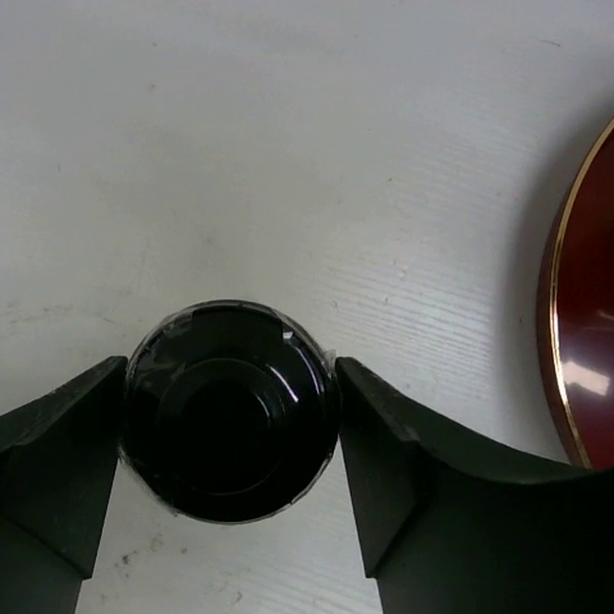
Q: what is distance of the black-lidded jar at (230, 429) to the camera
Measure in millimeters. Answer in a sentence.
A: Along the camera's viewing axis, the black-lidded jar at (230, 429) is 119mm out.
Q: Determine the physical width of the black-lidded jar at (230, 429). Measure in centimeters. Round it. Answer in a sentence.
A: To grasp the black-lidded jar at (230, 429), the gripper must open about 5cm.
